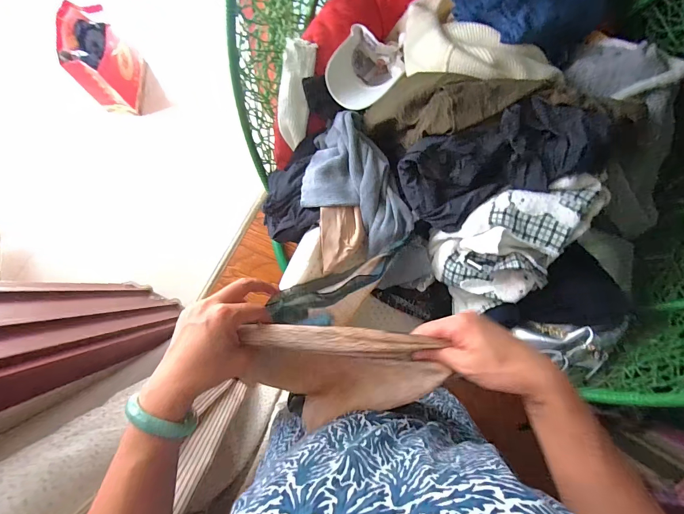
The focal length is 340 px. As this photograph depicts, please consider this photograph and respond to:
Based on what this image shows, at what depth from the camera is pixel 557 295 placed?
77.5 centimetres

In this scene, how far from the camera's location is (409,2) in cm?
79.9

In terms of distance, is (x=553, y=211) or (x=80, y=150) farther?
(x=80, y=150)

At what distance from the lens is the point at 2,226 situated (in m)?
1.179

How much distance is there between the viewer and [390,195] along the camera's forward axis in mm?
771

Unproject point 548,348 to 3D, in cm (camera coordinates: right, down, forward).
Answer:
(43.7, 19.3, 72.2)

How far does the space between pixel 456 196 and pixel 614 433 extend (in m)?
1.167

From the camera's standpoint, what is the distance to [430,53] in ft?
2.369

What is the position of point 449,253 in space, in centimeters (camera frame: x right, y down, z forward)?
(24.4, -0.8, 77.2)

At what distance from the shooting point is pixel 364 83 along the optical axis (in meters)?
0.868

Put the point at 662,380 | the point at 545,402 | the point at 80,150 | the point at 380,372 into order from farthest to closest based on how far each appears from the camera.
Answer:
the point at 80,150
the point at 662,380
the point at 380,372
the point at 545,402

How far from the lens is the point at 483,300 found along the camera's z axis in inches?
31.13

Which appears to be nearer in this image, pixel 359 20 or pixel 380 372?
pixel 380 372

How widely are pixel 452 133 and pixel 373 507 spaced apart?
0.661 meters

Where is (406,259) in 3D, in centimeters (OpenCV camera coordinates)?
(14.8, 0.6, 78.8)

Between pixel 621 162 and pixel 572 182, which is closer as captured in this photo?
pixel 572 182

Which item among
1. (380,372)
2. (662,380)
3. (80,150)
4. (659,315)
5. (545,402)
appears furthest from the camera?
(80,150)

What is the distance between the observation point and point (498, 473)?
0.248 m

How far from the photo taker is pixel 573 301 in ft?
2.478

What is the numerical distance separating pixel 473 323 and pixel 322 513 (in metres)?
0.206

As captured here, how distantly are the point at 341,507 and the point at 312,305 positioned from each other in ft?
1.101

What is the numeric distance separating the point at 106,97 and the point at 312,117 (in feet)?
2.964

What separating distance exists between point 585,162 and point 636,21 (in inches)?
16.65
